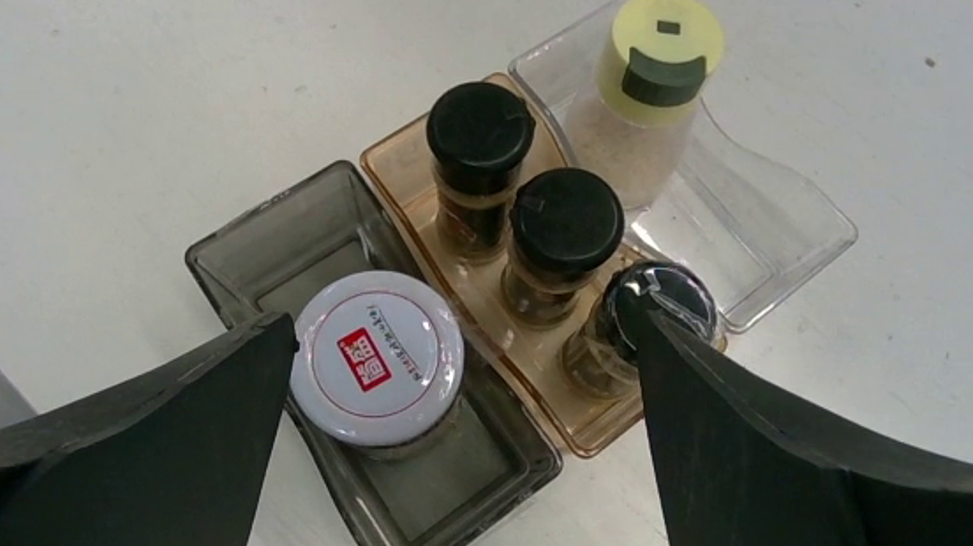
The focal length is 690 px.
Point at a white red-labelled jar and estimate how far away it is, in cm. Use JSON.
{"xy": [378, 358], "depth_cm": 23.9}
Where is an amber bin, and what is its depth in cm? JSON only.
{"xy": [399, 157], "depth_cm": 31.8}
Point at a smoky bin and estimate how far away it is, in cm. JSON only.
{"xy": [263, 254], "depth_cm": 31.9}
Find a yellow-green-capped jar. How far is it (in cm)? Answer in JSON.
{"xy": [665, 51], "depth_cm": 27.5}
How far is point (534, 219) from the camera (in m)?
0.250
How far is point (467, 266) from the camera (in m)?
0.353
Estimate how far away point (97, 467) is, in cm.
7.7
